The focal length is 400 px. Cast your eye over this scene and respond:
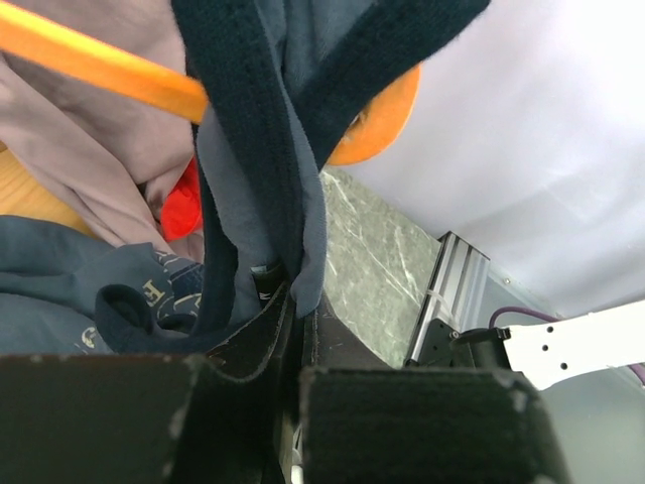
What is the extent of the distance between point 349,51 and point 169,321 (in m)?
0.267

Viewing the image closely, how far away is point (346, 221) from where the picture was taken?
61.9 cm

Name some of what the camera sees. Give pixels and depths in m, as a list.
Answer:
- navy cloth (252, 151): 0.099 m

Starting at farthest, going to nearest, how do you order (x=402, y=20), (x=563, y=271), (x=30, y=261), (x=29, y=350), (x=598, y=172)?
(x=563, y=271), (x=598, y=172), (x=30, y=261), (x=29, y=350), (x=402, y=20)

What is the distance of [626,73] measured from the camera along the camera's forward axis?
1.467ft

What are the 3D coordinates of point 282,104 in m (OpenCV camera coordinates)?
(-0.009, -0.032, 0.089)

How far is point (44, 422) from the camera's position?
3.0 centimetres

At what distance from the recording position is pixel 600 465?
0.609 meters

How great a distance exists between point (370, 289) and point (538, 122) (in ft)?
1.054

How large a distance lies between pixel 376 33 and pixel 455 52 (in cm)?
49.5

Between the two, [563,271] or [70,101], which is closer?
[70,101]

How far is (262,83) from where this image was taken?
0.087 m

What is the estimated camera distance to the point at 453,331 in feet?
1.926

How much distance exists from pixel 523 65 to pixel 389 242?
302 millimetres

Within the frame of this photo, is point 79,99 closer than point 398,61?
No

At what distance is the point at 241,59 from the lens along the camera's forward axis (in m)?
0.084

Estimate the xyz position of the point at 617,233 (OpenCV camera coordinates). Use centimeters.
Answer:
(44.4, -1.7, 58.5)

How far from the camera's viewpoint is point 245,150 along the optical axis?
3.92 inches
